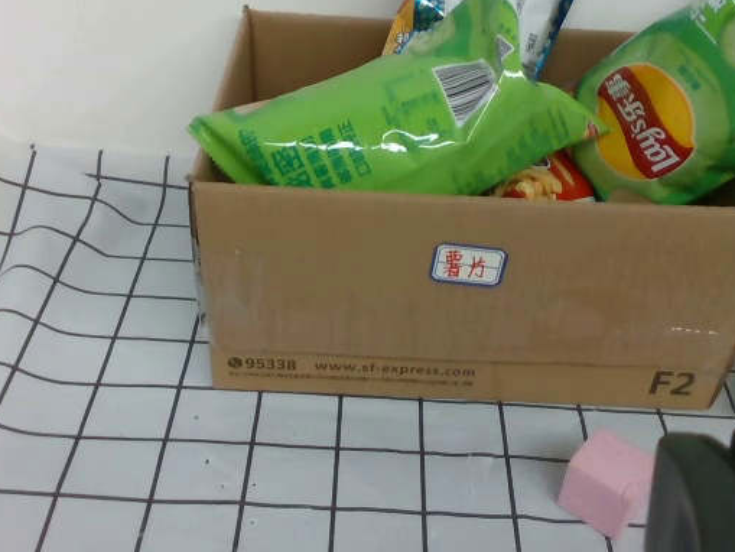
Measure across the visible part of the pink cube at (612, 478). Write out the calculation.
Actual span ≈ 4.8 cm
Edges: (589, 524), (631, 444)
Span in the image = √((631 - 589)² + (524 - 444)²) = 90 px
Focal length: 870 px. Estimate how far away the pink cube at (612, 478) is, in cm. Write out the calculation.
Depth = focal length · actual span / span in the image = 870 · 4.8 / 90 = 46.4 cm
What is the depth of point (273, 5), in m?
0.606
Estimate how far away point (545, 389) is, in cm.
52.2
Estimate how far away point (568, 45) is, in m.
0.601
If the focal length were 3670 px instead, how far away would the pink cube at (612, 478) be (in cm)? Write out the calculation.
Depth = focal length · actual span / span in the image = 3670 · 4.8 / 90 = 195.7 cm
